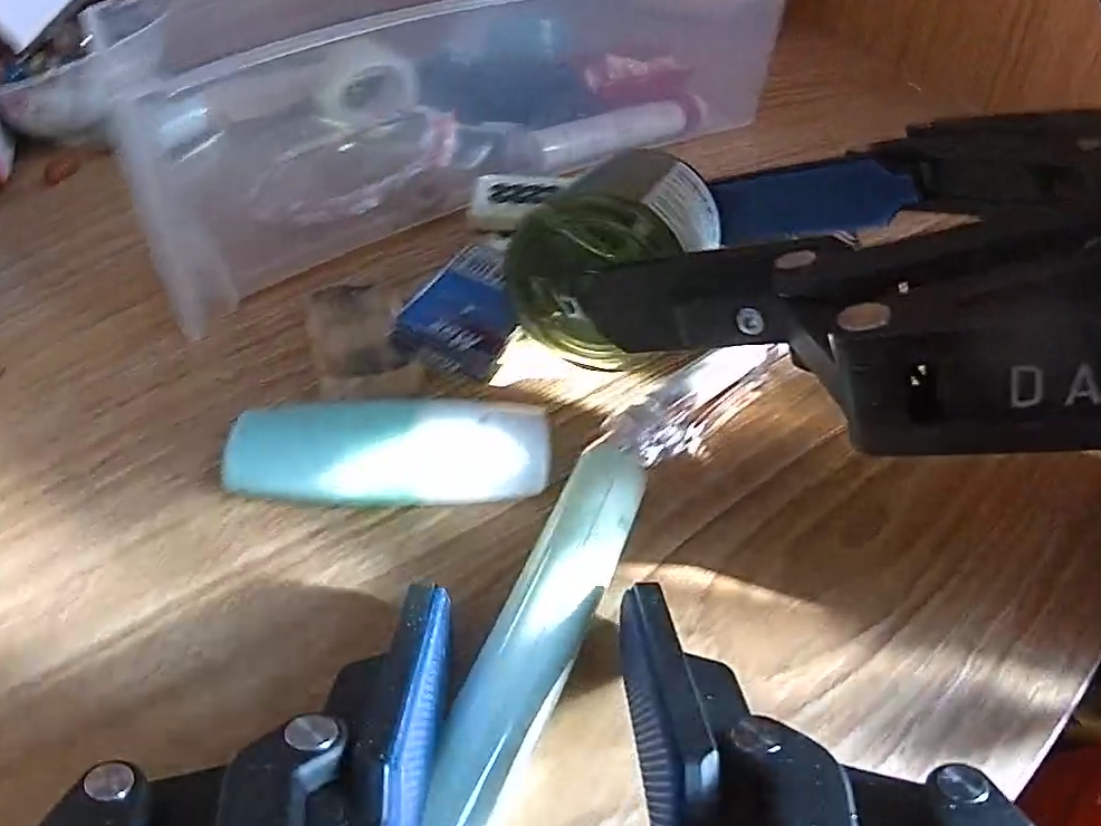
need width of the short pale tube @ (383, 452)
No need to be exact. Reply in plain English.

Edge to edge, the short pale tube @ (383, 452) spans 23 millimeters.

Which one is more distant from the lens: the short pale tube @ (383, 452) or the blue packet @ (451, 310)? Reply in plain English.

Ranking the short pale tube @ (383, 452) and the blue packet @ (451, 310) by depth, the farther comes out as the blue packet.

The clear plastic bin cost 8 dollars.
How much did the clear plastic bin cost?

8 dollars

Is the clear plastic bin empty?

No, there are several items inside it.

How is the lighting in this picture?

Strong, uneven light leaves bright patches and dark shadows across the scene.

What's the as-the-crow-flies distance from the blue packet @ (451, 310) to the long pale tube @ (509, 694)? No need to be exact. Reply in plain English.

The 3D distance between the blue packet @ (451, 310) and the long pale tube @ (509, 694) comes to 95 millimeters.

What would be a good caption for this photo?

Two robot grippers work among small items on a wooden surface beside a clear plastic bin.

